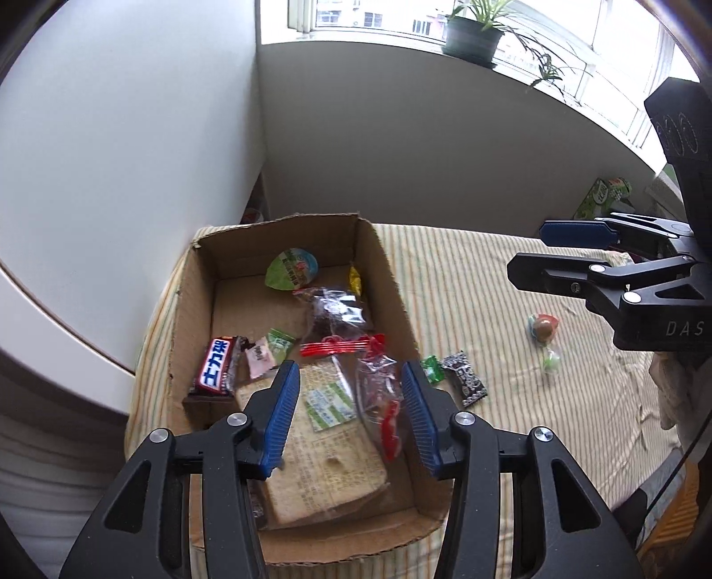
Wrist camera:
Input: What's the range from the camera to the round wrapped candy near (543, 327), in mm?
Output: The depth is 244 mm.
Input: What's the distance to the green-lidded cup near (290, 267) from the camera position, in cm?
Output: 25 cm, roughly.
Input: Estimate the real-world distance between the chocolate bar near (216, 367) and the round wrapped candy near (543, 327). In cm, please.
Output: Around 32 cm, point to point.
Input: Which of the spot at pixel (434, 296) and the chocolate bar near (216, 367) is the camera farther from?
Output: I think the spot at pixel (434, 296).
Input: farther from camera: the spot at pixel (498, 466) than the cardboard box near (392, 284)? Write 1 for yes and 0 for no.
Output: 0
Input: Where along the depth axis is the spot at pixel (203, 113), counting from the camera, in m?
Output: I'd estimate 0.28 m.
